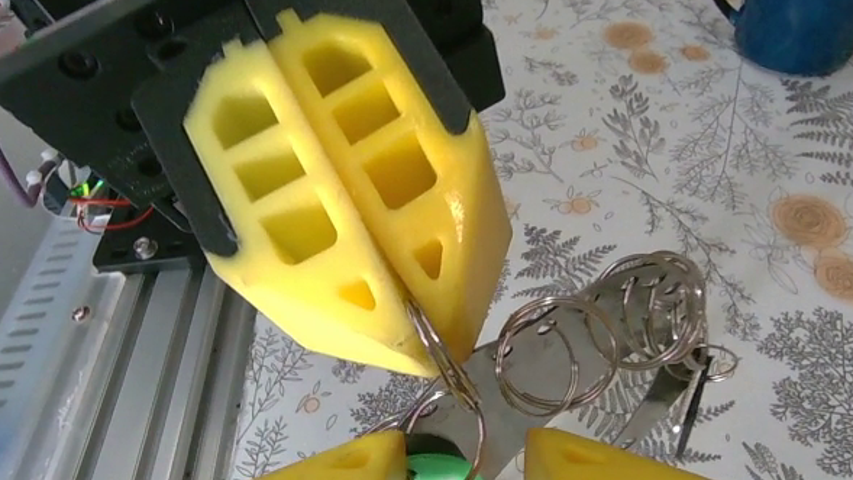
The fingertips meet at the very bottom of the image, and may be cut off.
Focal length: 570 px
<question>if the hand moves 9 in straight ahead, does it still fall short of the blue mug
Write 1 for yes and 0 for no.</question>
<answer>1</answer>
<question>camera view, up or down, to get the fingers pointed at the blue mug</question>
<answer>up</answer>
<question>Left or right: which way must the jaws travel to line up with the blue mug?</question>
<answer>right</answer>
